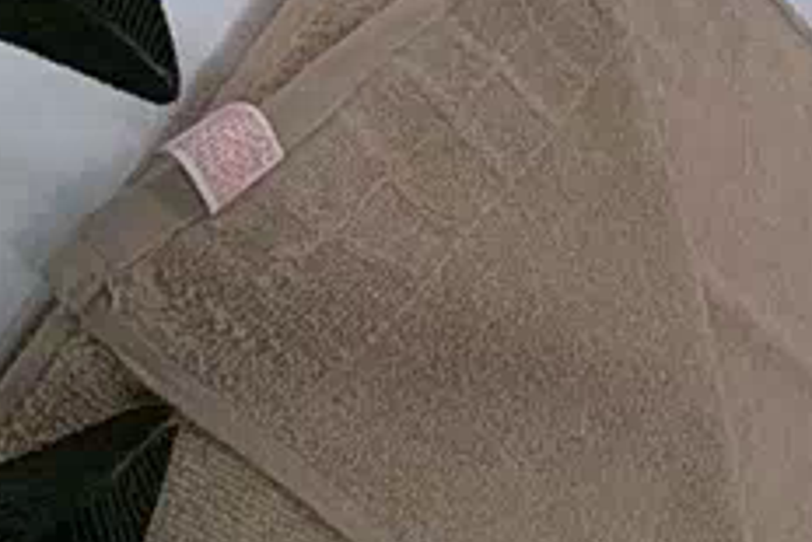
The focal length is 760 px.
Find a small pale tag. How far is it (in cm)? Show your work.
Position in the image: (229, 148)
Edges: (204, 119), (252, 184)
Apparent size = sqrt((252 - 204)^2 + (184 - 119)^2) = 81 px
Physical size: about 2.2 cm
Distance = focal length * physical size / apparent size = 760 * 2.2 / 81 = 20.6 cm
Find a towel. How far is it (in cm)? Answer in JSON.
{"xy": [509, 337], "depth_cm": 25.5}
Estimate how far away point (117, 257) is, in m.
0.199
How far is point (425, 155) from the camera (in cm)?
25.2
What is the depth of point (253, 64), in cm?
23.0
